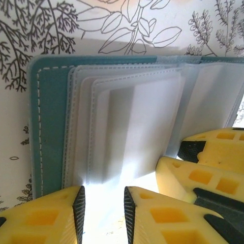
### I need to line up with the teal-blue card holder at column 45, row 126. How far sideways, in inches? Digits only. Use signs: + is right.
-0.8

